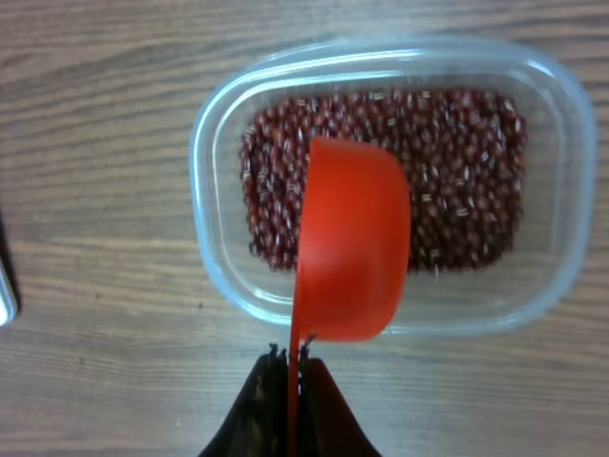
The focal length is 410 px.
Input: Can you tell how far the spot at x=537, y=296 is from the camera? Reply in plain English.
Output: In camera coordinates, the spot at x=537, y=296 has a depth of 16.9 centimetres.
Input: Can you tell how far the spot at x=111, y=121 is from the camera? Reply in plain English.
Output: In camera coordinates, the spot at x=111, y=121 has a depth of 25.3 centimetres.
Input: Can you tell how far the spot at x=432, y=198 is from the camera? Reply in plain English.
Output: In camera coordinates, the spot at x=432, y=198 has a depth of 20.7 centimetres.
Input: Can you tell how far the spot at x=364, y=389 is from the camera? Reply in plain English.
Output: In camera coordinates, the spot at x=364, y=389 has a depth of 27.2 centimetres.
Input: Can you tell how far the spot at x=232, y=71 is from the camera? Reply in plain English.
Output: In camera coordinates, the spot at x=232, y=71 has a depth of 23.4 centimetres.
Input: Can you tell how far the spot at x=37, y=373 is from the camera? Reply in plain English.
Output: In camera coordinates, the spot at x=37, y=373 has a depth of 31.4 centimetres.
